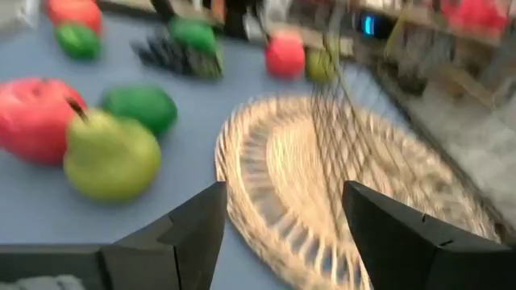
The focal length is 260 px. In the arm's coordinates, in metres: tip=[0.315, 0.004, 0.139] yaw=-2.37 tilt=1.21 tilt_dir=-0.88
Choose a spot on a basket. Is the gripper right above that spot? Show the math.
Basket: at (294, 161)
Spot straight below the gripper: below the image
Error right in the image ≈ 0.068 m
Error up in the image ≈ 0.172 m
Image right, in the arm's axes = (cos(yaw), sin(yaw)) = (cos(-2.37), sin(-2.37)) = (-0.717, -0.697)
Image up, in the arm's axes = (-sin(yaw), cos(yaw)) = (0.697, -0.717)
Move = error right × image right + error up × image up = 0.068 × (-0.717, -0.697) + 0.172 × (0.697, -0.717) = (0.071, -0.171) m
Target = tip + move = (0.315, 0.004) + (0.071, -0.171) = (0.386, -0.167) m
Distance to move = √(0.071² + (-0.171)²) = 0.185 m
Lined up (within 0.02 m)? 0.185 ≥ 0.02, so no
